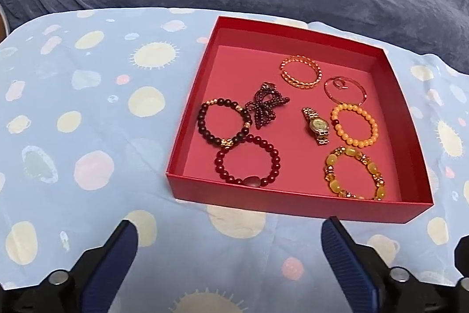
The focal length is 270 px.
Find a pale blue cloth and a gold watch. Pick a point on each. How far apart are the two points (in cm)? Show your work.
Pale blue cloth: pixel (60, 142), depth ~ 27.0 cm
Gold watch: pixel (316, 125), depth ~ 28.1 cm
Gap in the image plane ~ 28.9 cm
Depth gap = 28.1 - 27.0 = 1.1 cm
Distance = sqrt(gap in the image plane**2 + depth gap**2) = sqrt(28.9**2 + 1.1**2) = 28.9 cm
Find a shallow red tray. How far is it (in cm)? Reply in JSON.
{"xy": [297, 201], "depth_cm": 21.2}
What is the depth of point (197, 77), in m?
0.266
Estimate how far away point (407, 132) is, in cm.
25.4
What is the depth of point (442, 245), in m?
0.214
